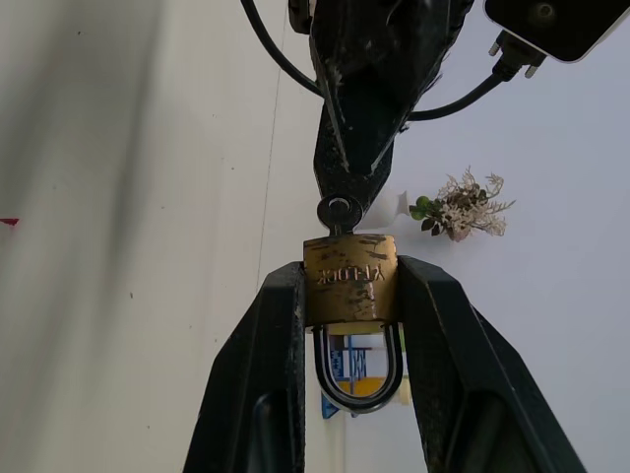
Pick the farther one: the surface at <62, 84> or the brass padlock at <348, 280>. The surface at <62, 84>.
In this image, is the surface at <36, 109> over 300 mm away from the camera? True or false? False.
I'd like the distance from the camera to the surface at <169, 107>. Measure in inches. Around 10 in.
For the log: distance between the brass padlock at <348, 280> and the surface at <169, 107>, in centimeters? Around 21 cm.
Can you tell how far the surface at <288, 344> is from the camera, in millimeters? Around 68 mm.
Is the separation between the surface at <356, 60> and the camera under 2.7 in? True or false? False.
